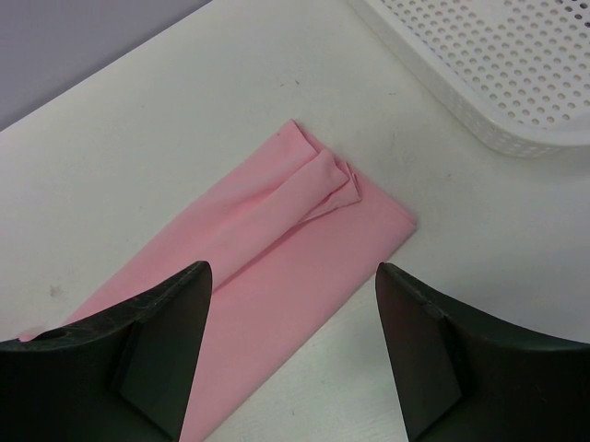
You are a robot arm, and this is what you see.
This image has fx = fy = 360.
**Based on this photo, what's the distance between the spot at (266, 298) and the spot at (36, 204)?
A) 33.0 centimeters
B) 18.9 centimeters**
A

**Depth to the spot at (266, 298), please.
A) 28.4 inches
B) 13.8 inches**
B

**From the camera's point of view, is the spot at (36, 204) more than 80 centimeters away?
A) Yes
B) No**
B

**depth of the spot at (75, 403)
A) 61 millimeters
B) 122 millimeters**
A

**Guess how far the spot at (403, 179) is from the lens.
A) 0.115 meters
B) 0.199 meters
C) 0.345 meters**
C

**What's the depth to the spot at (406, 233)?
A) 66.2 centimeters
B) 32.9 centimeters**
B

